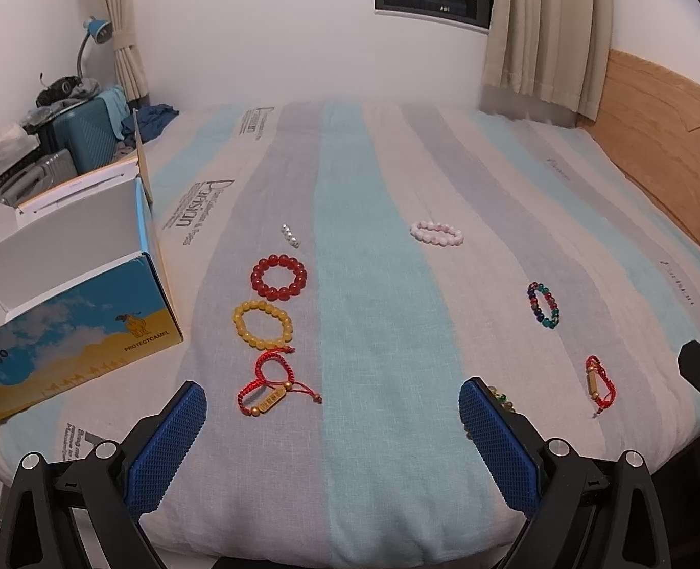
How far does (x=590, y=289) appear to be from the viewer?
397mm

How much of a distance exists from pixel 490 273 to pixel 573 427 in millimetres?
234

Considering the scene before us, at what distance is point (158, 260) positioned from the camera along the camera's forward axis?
328 mm

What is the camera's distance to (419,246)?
1.454 feet

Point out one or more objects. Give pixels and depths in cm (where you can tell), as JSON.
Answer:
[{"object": "yellow bead bracelet", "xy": [262, 323]}, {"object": "gold plate", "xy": [273, 401], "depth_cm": 25.6}, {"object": "open shoebox", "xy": [59, 341]}, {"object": "red bead bracelet", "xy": [278, 275]}]

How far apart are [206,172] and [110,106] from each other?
2.236 ft

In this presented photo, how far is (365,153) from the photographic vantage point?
74.9 cm

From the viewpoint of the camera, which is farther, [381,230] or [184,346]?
[381,230]

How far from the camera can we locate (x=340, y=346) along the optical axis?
312 millimetres

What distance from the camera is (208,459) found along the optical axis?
0.704ft

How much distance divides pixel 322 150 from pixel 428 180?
29.2 cm

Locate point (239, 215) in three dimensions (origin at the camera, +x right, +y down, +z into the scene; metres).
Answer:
(-0.185, -0.118, 0.501)

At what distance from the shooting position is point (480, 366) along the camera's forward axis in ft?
0.97

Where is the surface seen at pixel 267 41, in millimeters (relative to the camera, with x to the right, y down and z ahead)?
(-302, -956, 930)

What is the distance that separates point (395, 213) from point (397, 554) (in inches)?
18.73

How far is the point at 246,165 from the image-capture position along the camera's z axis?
68.8 cm

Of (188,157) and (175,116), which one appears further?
(175,116)

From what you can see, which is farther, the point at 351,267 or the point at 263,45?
the point at 263,45
